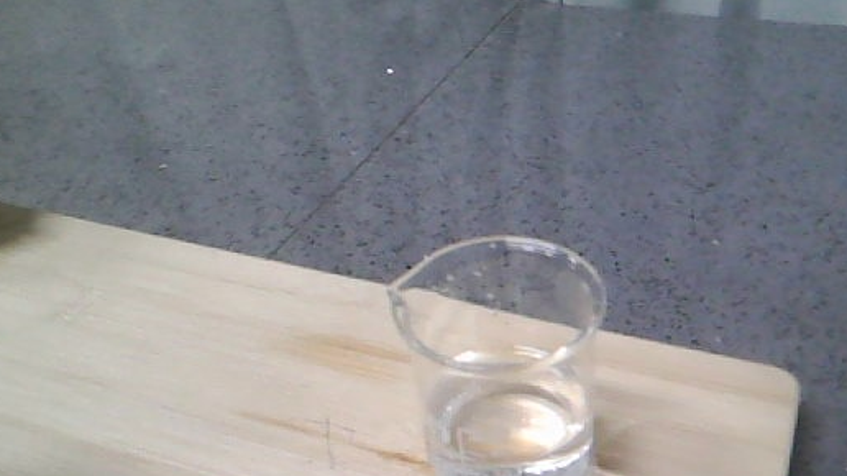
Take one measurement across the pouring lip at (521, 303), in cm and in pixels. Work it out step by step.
Actual size ≈ 5.0 cm
Edges: (391, 303), (606, 303)
Size in pixels = 606 − 391 = 215 px
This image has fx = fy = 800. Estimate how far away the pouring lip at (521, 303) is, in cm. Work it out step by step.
Depth = focal length × actual size / size in pixels = 800 × 5.0 / 215 = 18.6 cm
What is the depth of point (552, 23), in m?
0.53
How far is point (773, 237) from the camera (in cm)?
33.3
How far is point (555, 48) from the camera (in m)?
0.49
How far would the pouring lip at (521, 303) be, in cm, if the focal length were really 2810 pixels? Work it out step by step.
Depth = focal length × actual size / size in pixels = 2810 × 5.0 / 215 = 65.3 cm
